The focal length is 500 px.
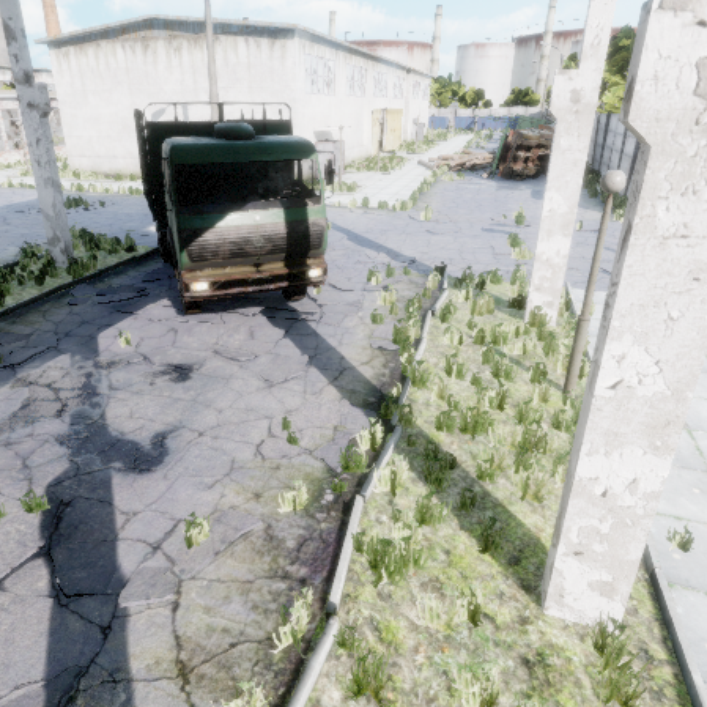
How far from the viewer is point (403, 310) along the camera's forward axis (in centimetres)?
1147

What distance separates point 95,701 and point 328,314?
8.10m

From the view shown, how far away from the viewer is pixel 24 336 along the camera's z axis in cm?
966

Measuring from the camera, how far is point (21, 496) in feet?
19.3

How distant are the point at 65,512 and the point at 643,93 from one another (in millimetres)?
6635

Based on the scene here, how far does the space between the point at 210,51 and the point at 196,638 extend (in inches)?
904

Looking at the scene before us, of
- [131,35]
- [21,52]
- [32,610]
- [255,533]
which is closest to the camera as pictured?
[32,610]

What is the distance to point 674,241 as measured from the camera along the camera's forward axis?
3354 mm

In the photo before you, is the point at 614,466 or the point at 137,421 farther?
the point at 137,421

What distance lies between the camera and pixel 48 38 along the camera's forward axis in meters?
27.2

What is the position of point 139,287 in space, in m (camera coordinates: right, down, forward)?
(-5.44, -1.69, 12.22)

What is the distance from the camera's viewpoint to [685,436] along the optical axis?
757 centimetres

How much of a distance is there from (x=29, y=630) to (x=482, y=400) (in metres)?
5.95

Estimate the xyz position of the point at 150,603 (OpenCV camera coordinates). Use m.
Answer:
(-1.92, 2.32, 4.80)

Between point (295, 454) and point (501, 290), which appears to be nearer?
point (295, 454)

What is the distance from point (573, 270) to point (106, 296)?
12.5 metres

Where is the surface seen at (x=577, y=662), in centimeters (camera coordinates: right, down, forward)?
(183, 253, 462)

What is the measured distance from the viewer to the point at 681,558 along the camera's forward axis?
5.66 meters

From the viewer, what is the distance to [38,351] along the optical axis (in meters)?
8.97

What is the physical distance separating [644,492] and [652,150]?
255 cm

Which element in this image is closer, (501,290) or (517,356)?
(517,356)

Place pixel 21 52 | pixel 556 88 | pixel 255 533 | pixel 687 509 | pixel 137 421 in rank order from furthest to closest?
pixel 21 52, pixel 556 88, pixel 137 421, pixel 687 509, pixel 255 533

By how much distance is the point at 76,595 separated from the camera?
4.81 metres
